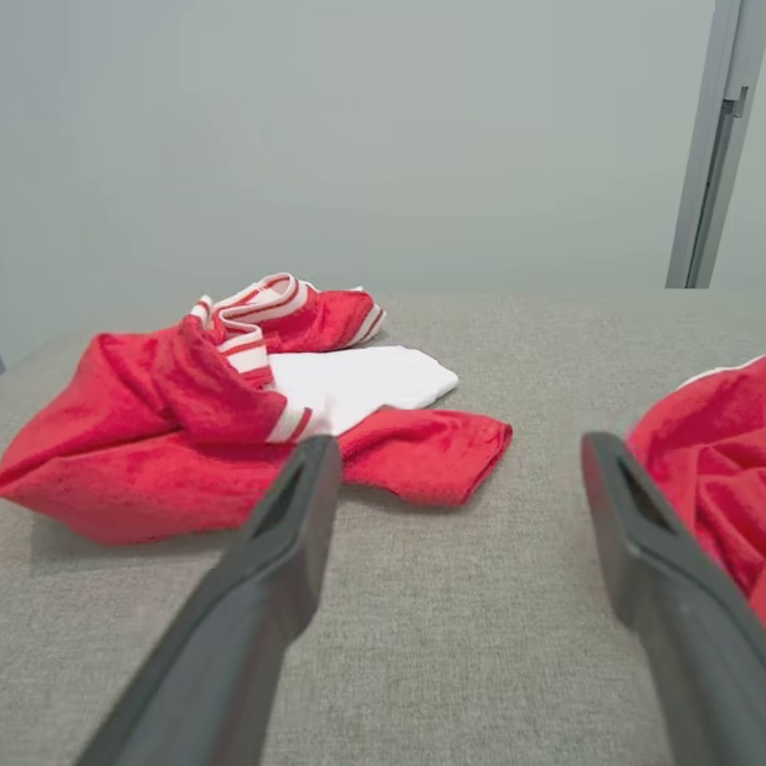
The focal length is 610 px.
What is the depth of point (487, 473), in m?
0.28
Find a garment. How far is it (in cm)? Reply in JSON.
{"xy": [148, 456], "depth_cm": 24.5}
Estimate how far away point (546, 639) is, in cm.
22.5
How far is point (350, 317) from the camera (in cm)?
39.4
